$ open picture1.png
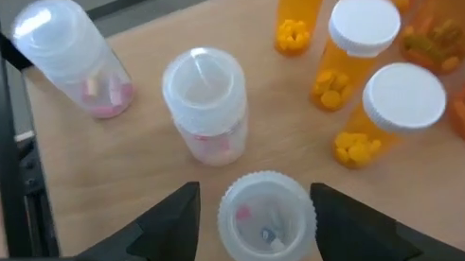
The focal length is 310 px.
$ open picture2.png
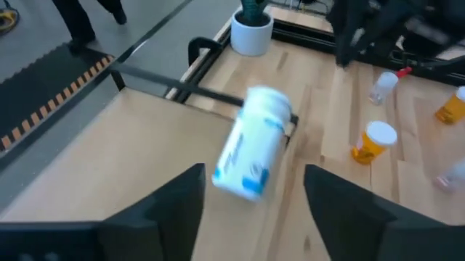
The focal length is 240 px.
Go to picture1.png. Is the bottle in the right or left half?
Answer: Right.
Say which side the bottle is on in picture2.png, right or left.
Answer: Right.
